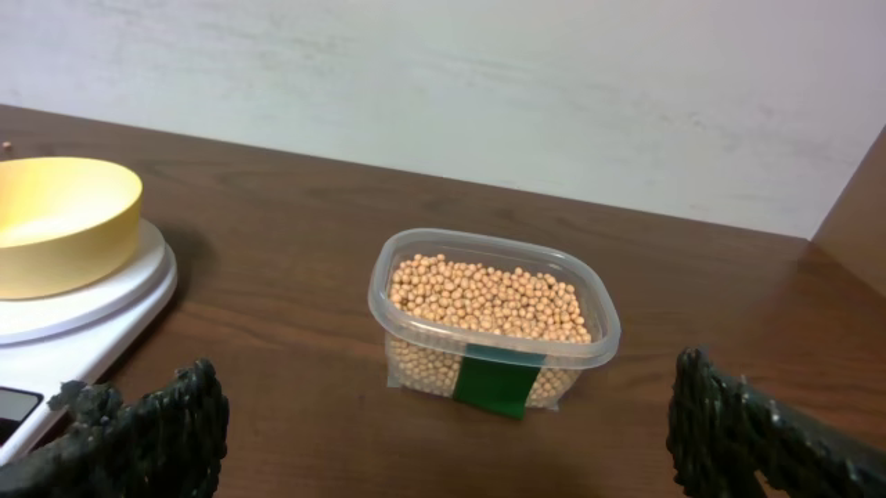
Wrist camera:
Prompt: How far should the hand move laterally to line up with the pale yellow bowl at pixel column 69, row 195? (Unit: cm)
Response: 26.4 left

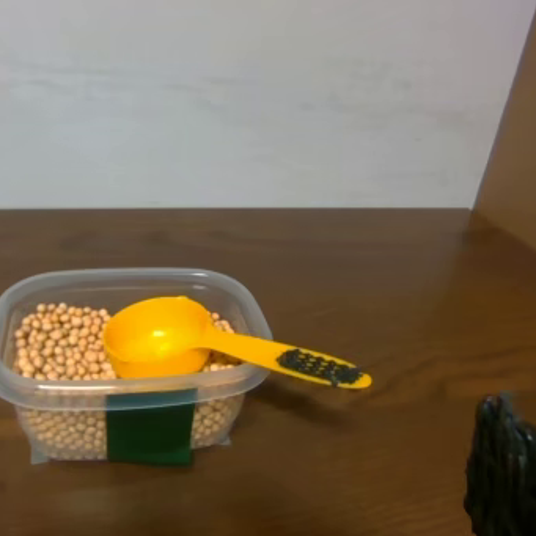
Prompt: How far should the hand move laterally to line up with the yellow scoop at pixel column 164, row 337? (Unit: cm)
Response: 2.5 left

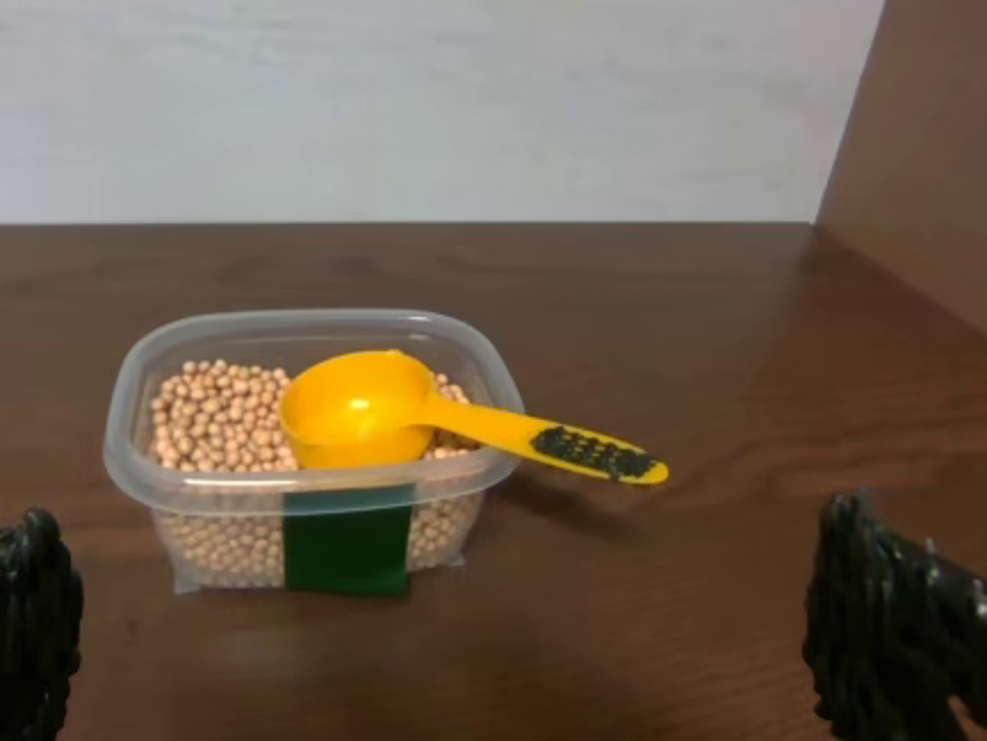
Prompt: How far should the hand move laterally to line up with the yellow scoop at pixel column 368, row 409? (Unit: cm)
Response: 2.5 left

